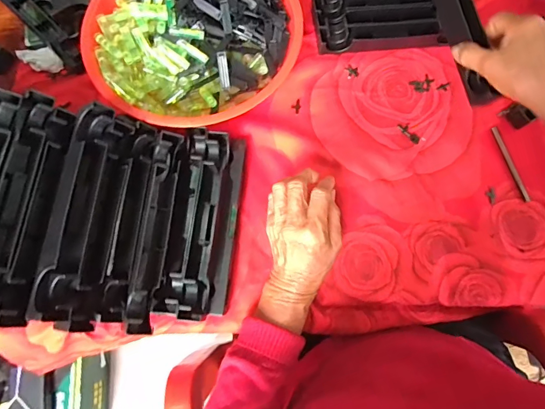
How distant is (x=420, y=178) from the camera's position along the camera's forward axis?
0.477m

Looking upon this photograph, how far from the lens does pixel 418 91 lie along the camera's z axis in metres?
0.500

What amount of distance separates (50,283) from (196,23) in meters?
0.317

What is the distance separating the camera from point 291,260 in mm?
399

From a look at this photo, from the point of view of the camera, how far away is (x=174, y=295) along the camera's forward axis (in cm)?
41.5

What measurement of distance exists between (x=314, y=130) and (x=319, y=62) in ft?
0.332

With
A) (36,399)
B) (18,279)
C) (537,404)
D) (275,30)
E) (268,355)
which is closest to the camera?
(537,404)

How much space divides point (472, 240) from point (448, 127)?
0.142 m

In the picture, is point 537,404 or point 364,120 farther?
point 364,120

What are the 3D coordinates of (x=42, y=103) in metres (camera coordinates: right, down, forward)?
(-0.215, -0.096, 0.368)

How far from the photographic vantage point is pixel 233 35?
1.499ft

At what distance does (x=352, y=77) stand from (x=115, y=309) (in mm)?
380

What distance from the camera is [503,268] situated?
17.60 inches

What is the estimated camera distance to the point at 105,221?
0.404m

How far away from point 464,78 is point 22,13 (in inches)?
21.84

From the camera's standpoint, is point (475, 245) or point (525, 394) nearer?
point (525, 394)

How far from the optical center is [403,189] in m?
0.468

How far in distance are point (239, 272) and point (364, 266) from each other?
0.462ft

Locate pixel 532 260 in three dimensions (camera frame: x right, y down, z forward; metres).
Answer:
(0.298, 0.062, 0.454)

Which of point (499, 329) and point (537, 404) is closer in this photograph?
point (537, 404)

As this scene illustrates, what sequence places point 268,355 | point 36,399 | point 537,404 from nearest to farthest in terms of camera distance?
1. point 537,404
2. point 268,355
3. point 36,399

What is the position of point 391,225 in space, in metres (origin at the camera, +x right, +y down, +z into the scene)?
(0.140, 0.023, 0.464)

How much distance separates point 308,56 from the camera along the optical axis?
0.508m
